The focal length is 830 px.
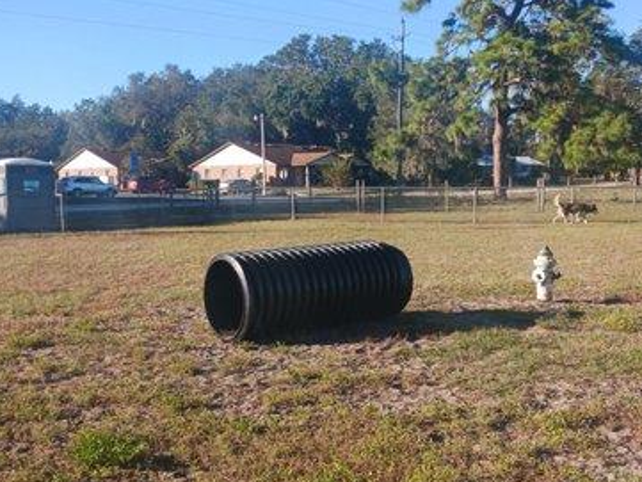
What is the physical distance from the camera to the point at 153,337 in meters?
7.94

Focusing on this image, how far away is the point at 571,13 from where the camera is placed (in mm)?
34751

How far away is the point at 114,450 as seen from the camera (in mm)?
4608

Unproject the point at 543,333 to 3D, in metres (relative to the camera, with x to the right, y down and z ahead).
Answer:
(2.13, 0.88, 7.79)

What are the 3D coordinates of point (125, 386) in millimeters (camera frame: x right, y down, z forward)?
(-1415, 1060, 6125)

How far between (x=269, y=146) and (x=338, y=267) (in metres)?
67.2

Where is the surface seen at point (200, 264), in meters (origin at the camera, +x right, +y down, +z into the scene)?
(-2.05, 0.39, 14.26)

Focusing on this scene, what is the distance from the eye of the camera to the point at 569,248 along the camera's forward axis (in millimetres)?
16315

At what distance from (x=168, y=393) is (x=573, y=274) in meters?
7.75

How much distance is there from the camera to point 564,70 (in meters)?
34.6

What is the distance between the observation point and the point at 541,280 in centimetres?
939

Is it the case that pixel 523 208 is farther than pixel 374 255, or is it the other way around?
pixel 523 208

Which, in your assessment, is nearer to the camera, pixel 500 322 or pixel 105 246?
pixel 500 322

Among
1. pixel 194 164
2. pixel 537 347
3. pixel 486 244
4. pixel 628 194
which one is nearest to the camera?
pixel 537 347

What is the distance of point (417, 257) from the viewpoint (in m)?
15.0

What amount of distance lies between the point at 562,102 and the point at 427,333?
2958cm

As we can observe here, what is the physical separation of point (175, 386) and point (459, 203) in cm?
3160

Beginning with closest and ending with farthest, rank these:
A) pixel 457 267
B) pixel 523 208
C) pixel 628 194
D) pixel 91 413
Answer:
1. pixel 91 413
2. pixel 457 267
3. pixel 523 208
4. pixel 628 194

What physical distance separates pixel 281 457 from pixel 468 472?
1.03 metres

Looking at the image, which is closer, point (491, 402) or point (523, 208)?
point (491, 402)

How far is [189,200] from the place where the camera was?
37.0 meters

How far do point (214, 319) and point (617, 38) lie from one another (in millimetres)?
31724

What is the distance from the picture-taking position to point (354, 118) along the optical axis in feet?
253
